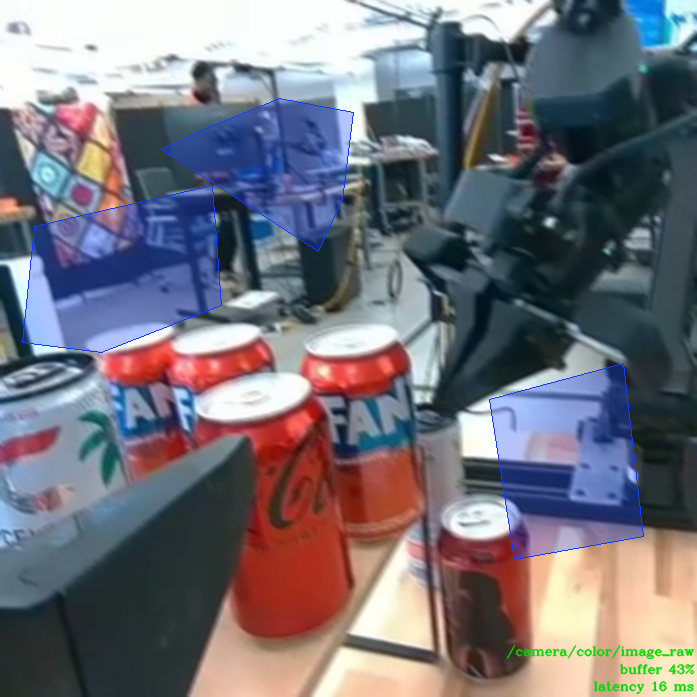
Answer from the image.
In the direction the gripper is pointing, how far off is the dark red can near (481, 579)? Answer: 0.248 metres
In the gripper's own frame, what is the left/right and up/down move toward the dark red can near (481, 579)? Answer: 0.034 metres right and 0.231 metres down
